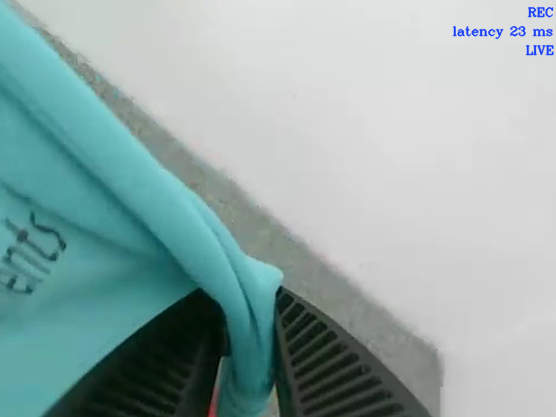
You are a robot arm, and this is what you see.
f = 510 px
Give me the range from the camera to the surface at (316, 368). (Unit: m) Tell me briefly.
I'd estimate 0.098 m.
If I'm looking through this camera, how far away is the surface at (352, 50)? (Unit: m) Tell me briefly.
The surface at (352, 50) sits about 0.482 m away.
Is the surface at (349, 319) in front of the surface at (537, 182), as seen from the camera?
No
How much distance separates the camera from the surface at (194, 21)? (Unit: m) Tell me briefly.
I'd say 0.500 m.
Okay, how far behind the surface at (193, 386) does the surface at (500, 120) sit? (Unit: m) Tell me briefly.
Estimated 0.397 m.
